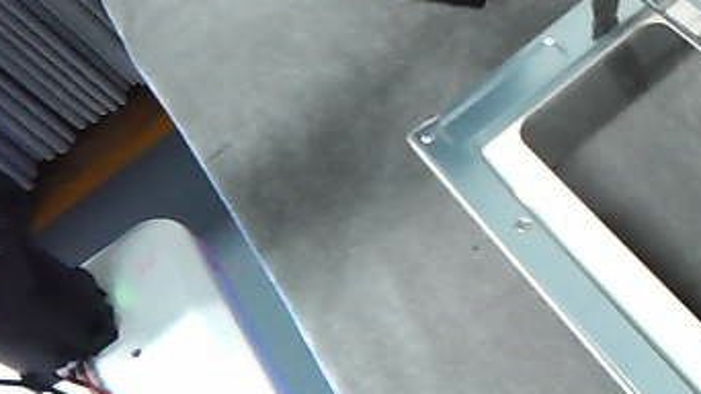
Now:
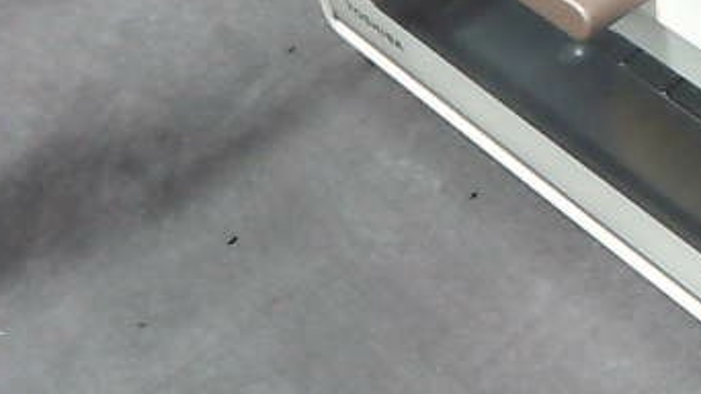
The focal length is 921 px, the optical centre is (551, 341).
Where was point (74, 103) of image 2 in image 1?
[418, 38]
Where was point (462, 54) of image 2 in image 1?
out of view
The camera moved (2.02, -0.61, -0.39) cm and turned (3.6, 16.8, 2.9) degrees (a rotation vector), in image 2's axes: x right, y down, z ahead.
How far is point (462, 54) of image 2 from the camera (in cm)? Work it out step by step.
Match in image 1: out of view, so can't triangulate
Depth ≈ 43.6 cm
